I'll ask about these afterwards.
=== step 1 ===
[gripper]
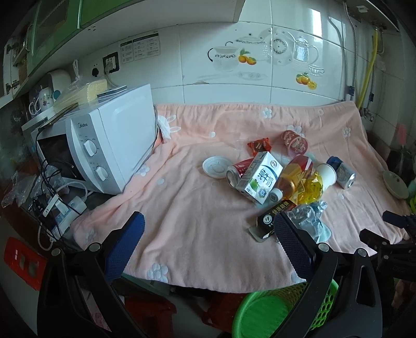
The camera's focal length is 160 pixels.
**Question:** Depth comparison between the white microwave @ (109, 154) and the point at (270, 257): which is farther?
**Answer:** the white microwave @ (109, 154)

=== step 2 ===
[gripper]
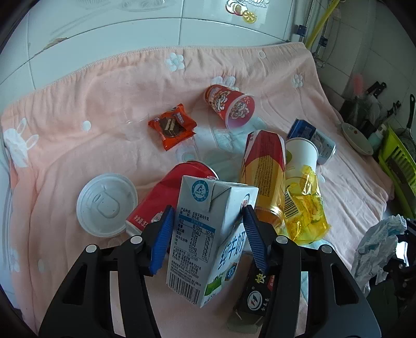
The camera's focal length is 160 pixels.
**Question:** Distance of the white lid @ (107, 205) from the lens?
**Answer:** roughly 7.2 in

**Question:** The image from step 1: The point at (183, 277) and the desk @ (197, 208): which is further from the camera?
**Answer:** the desk @ (197, 208)

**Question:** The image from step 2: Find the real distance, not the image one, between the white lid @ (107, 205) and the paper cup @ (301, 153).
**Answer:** roughly 12.0 in

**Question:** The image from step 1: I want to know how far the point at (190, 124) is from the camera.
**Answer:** roughly 22.7 in

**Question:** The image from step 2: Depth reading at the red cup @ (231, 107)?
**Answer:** roughly 10.8 in

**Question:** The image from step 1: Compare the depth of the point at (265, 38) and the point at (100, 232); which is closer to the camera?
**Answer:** the point at (100, 232)

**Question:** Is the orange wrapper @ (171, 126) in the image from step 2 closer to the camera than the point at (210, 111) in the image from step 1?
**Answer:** yes

